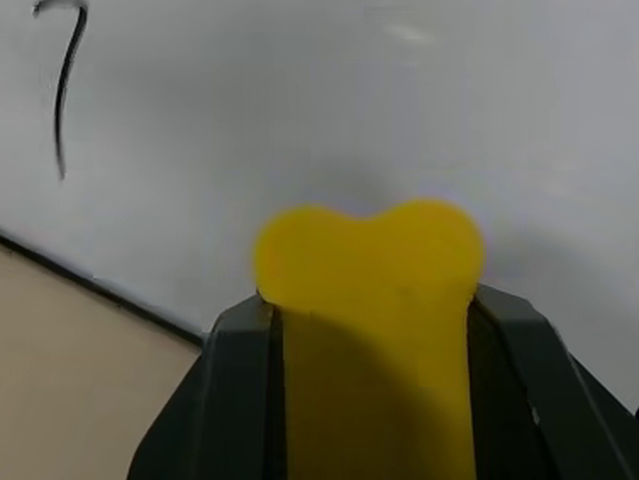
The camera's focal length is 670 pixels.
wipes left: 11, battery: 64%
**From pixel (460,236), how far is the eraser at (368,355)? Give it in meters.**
0.021

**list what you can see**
A yellow object, dark gripper fingers, a whitish board with a black mark, and a beige area past a dark edge.

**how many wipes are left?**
There are 11 wipes left.

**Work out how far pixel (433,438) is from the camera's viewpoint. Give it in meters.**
0.087

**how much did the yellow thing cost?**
Can't tell from a photo.

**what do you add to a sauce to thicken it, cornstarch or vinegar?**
Cornstarch, mixed with cold water first.

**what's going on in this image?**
A dark gripper is holding a yellow object with a two-lobed top in front of a whitish board that has a black pen stroke on it.

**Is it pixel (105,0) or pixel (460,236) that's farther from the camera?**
pixel (105,0)

